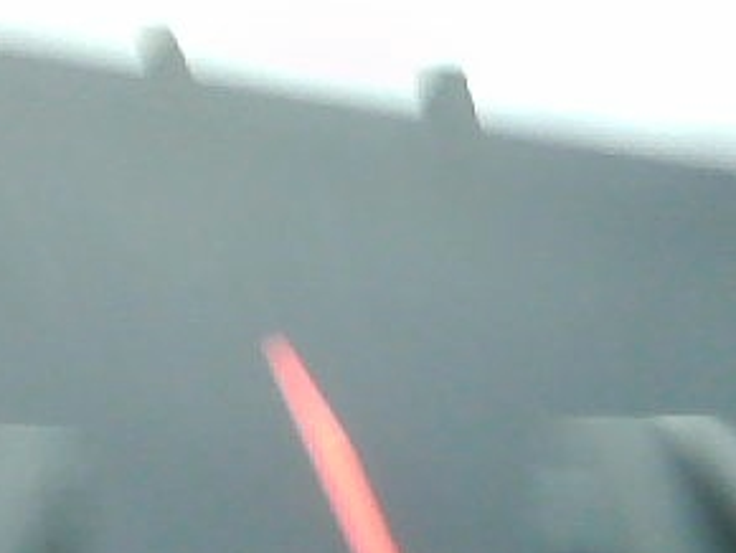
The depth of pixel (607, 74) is 47.8 centimeters.
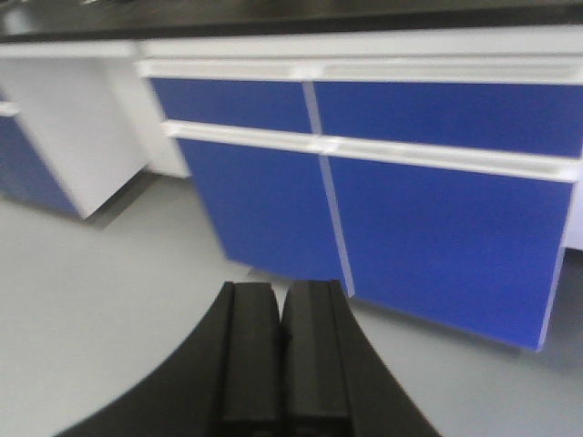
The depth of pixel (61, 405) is 114.6 centimeters.
